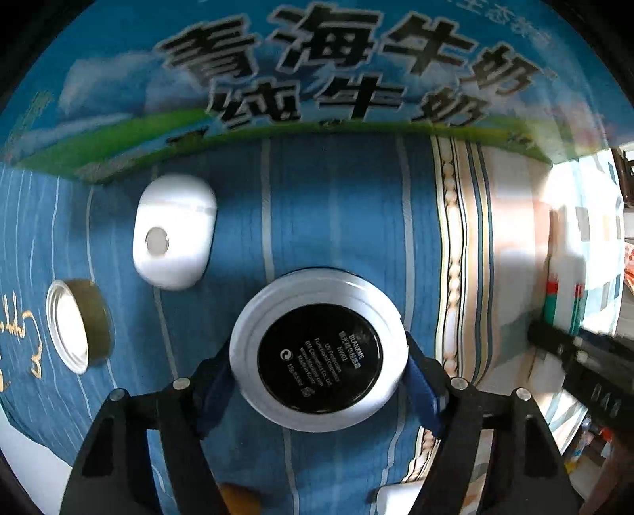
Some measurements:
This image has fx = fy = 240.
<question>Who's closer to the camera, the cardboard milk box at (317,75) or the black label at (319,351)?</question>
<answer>cardboard milk box</answer>
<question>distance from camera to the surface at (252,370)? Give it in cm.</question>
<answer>9.3</answer>
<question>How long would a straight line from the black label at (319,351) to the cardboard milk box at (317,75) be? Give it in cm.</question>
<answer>10.1</answer>
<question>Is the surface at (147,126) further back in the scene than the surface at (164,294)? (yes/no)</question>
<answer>no</answer>
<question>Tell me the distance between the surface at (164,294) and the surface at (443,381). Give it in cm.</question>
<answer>14.5</answer>
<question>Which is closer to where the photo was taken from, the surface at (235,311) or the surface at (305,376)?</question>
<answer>surface at (305,376)</answer>
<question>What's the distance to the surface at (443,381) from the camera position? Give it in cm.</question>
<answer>7.7</answer>
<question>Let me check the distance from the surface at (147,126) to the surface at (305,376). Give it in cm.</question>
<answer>12.7</answer>
